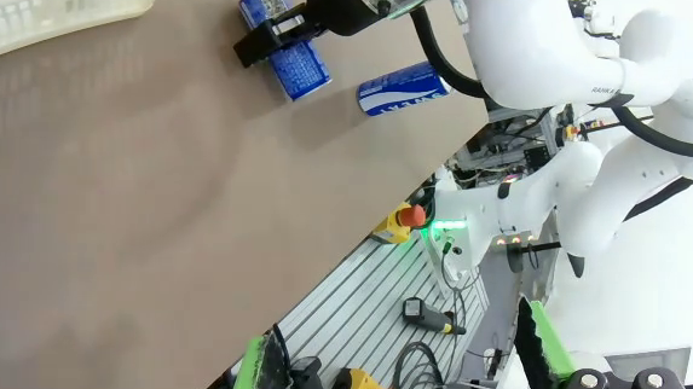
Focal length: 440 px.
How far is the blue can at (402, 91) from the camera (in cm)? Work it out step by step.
Real span ≈ 5.0 cm
Opposite edges: (397, 71), (407, 106)
Span in the image = √((407 − 397)² + (106 − 71)²) = 36 px
Distance = focal length × real span / span in the image = 440 × 5.0 / 36 = 61.1 cm
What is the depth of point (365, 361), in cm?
77.1
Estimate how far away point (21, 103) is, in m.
0.25
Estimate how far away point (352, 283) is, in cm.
77.0
